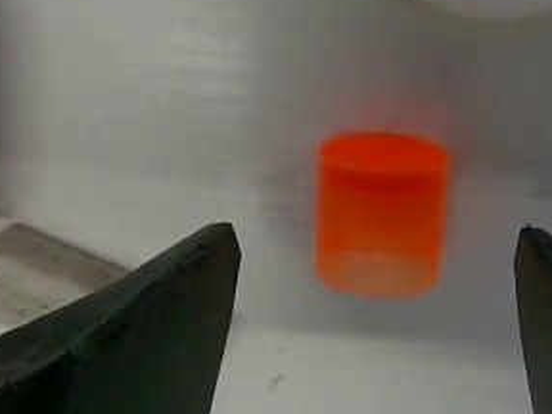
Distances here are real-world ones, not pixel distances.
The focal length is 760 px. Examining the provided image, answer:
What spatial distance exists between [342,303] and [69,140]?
0.07 m

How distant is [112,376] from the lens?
3.77 inches

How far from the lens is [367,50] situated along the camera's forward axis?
142mm

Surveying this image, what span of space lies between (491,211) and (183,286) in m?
0.07

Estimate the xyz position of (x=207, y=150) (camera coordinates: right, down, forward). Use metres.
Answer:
(-0.014, -0.012, 0.162)

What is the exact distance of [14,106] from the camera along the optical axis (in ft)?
0.54

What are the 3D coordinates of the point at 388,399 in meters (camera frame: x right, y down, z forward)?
(0.029, 0.049, 0.195)

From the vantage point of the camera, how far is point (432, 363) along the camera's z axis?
0.608 ft

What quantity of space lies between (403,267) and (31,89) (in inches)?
3.30

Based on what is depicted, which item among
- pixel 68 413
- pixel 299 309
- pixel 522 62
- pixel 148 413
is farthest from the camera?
pixel 299 309

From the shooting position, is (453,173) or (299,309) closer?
(453,173)

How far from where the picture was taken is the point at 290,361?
7.61 inches

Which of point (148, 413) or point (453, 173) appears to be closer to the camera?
point (148, 413)

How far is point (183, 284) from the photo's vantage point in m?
0.12

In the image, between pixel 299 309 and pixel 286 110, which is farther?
pixel 299 309

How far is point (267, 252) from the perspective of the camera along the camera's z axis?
174 millimetres

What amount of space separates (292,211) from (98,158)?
42mm

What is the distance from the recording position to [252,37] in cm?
14.5

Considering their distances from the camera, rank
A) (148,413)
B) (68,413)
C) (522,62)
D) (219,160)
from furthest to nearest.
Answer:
(219,160), (522,62), (148,413), (68,413)

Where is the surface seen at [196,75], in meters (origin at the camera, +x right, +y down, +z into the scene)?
(-0.015, -0.026, 0.152)

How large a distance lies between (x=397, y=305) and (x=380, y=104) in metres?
0.05

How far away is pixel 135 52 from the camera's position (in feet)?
0.50
